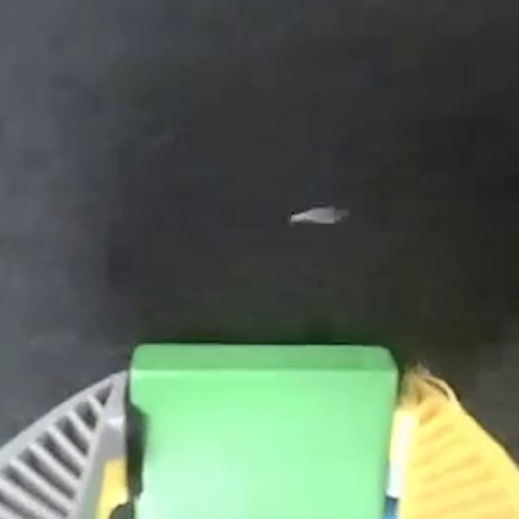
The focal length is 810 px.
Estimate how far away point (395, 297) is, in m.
0.120
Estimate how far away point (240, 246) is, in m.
0.114
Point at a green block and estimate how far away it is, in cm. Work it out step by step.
Pixel: (262, 464)
Edges: (143, 462), (386, 462)
Size in the image = 386 - 143 = 243 px
Real size ≈ 3.4 cm
Depth = focal length * real size / size in the image = 810 * 3.4 / 243 = 11.3 cm
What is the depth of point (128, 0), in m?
0.097
